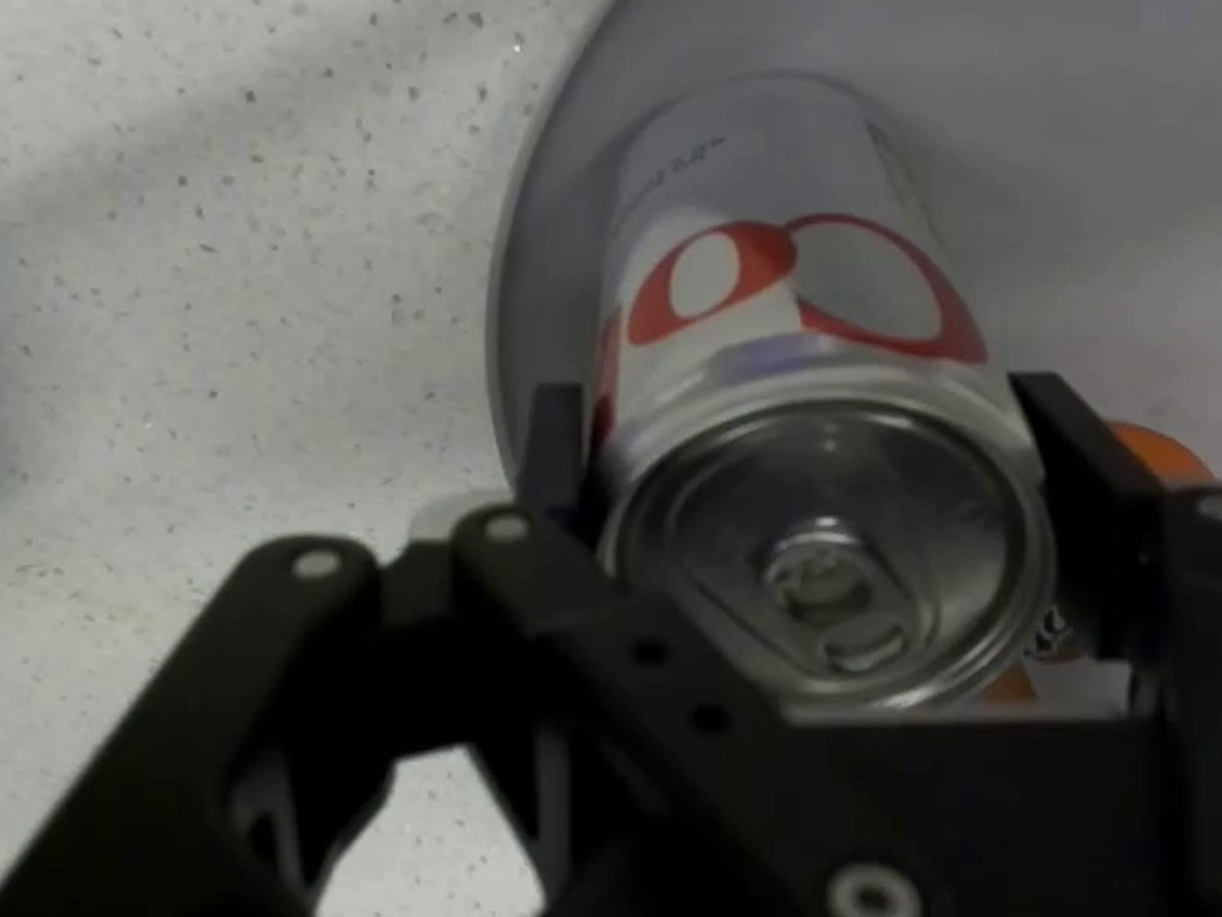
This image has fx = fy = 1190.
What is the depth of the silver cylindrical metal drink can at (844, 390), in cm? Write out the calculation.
True size: about 5.1 cm
Endpoints: (597, 407), (1006, 379)
Size in pixels = sqrt((1006 - 597)^2 + (407 - 379)^2) = 410 px
Distance from the camera = focal length * true size / size in pixels = 1190 * 5.1 / 410 = 14.8 cm
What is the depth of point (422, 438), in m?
0.278
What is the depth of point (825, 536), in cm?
14.0
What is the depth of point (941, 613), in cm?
14.4
